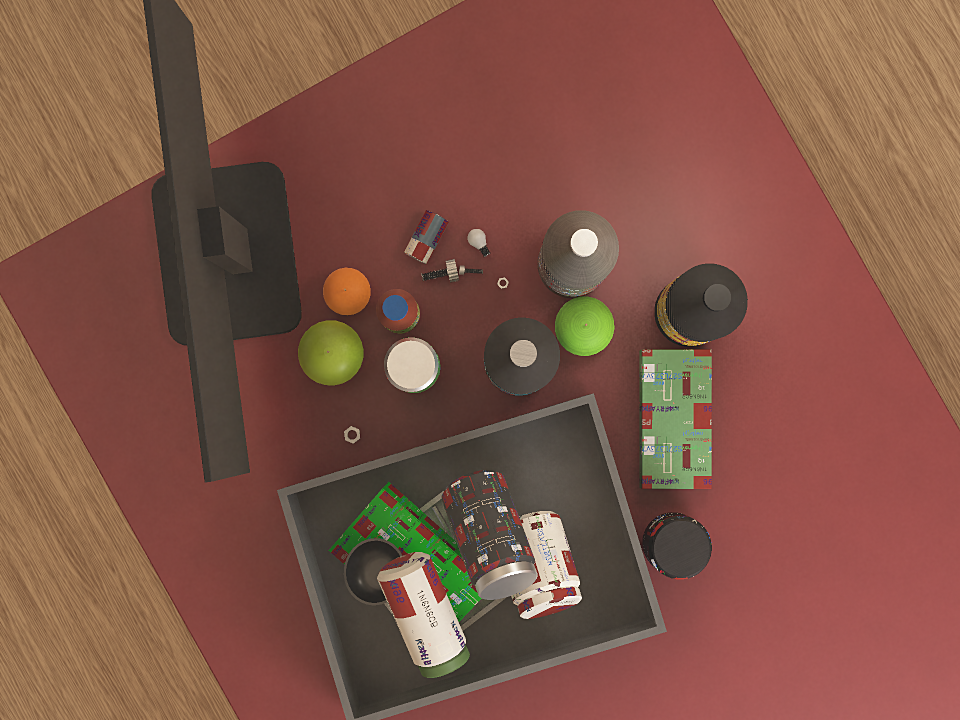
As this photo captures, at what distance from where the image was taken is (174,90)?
2208 mm

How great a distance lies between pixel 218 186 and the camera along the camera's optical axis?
2.527 m

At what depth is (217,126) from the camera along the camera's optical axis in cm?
333.3

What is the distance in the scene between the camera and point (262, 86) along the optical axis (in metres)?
3.335

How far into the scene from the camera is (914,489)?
99.40 inches

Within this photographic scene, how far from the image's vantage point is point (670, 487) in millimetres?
2487

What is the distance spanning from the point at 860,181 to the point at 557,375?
39.94 inches

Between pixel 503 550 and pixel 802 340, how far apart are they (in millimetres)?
498

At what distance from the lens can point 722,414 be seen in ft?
8.293

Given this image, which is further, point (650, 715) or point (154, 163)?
point (154, 163)

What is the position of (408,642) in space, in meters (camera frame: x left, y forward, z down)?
(0.085, 2.380, 0.337)

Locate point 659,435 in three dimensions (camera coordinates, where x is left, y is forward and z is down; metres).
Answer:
(-0.224, 2.489, 0.094)

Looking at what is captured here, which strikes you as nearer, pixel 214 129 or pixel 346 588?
pixel 346 588

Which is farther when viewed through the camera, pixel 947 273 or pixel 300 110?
pixel 947 273

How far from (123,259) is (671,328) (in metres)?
0.703

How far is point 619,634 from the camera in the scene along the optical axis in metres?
2.431

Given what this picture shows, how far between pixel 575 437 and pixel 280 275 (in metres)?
0.426
